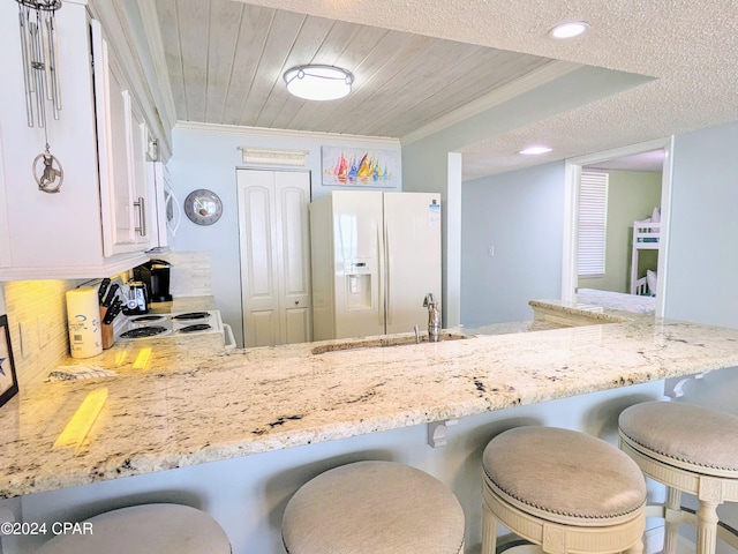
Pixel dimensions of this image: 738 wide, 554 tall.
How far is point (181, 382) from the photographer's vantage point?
108 centimetres

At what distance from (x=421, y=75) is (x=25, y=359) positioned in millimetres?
2246

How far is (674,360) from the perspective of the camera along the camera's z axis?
1214 mm

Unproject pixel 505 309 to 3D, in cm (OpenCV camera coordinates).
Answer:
(142, 34, 434)

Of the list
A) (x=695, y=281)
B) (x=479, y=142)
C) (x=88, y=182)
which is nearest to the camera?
(x=88, y=182)

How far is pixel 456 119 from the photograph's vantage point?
3.08 metres

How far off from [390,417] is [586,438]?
2.49 ft

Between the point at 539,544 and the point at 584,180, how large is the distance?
464cm

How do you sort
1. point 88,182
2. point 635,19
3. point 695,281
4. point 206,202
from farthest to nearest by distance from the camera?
point 206,202 → point 695,281 → point 635,19 → point 88,182

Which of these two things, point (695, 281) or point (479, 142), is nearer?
point (695, 281)

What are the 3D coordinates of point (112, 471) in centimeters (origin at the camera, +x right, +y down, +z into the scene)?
(-43, 32, 69)

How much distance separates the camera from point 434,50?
2066 millimetres

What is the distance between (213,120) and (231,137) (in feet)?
0.71

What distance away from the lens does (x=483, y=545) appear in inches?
49.0

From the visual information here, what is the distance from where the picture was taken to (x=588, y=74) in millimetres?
2004

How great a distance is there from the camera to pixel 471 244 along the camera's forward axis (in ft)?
16.2

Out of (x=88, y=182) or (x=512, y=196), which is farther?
(x=512, y=196)

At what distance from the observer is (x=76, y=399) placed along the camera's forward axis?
979mm

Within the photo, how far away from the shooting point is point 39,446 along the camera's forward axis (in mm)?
755

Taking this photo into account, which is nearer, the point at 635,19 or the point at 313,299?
the point at 635,19

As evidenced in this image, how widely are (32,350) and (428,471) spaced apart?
1.22m

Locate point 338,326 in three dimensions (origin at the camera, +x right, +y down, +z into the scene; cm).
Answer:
(-23, 36, 310)

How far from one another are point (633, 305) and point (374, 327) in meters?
2.54
